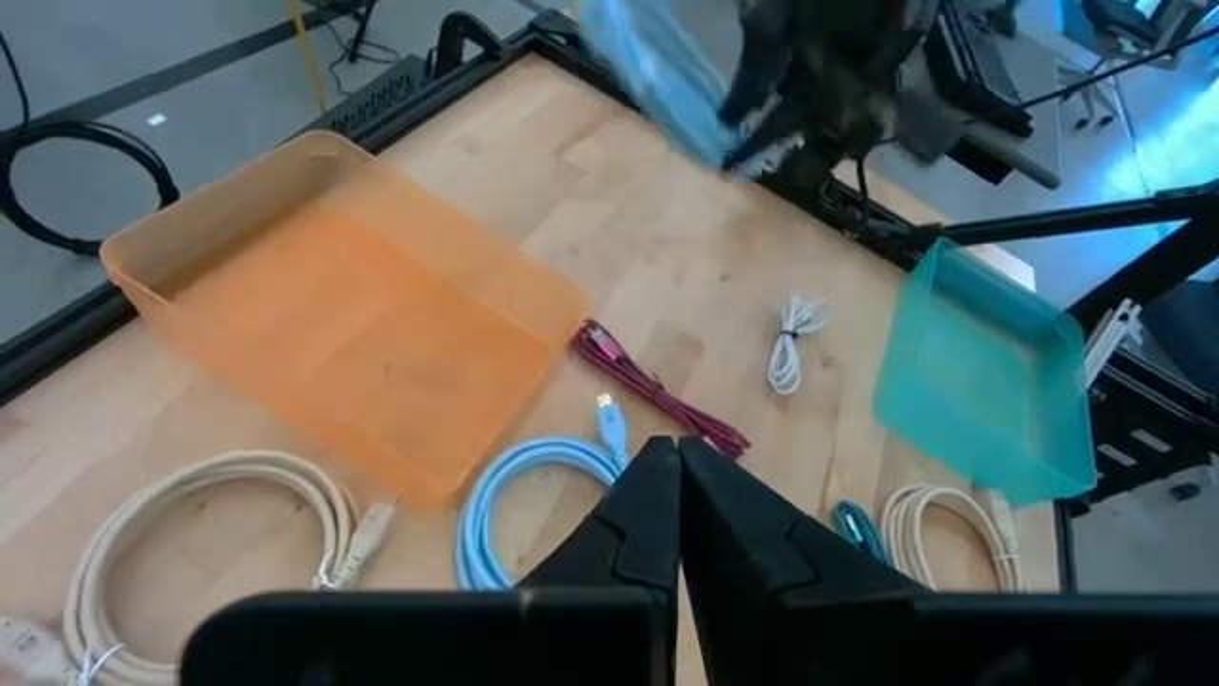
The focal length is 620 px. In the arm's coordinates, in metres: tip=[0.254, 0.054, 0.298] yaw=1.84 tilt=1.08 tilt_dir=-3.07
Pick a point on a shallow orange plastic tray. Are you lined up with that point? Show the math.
Shallow orange plastic tray: at (315, 277)
Where the gripper would land if lowered straight down: below the image
Offset right in the image ≈ -0.147 m
Offset up in the image ≈ 0.287 m
Image right, in the arm's axes = (cos(yaw), sin(yaw)) = (cos(1.84), sin(1.84)) = (-0.266, 0.964)
Image up, in the arm's axes = (-sin(yaw), cos(yaw)) = (-0.964, -0.266)
Move = offset right × image right + offset up × image up = -0.147 × (-0.266, 0.964) + 0.287 × (-0.964, -0.266) = (-0.238, -0.218) m
Goal = tip + move = (0.254, 0.054) + (-0.238, -0.218) = (0.016, -0.164) m
Distance to move = √((-0.238)² + (-0.218)²) = 0.323 m
Lined up (within 0.02 m)? 0.323 ≥ 0.02, so no
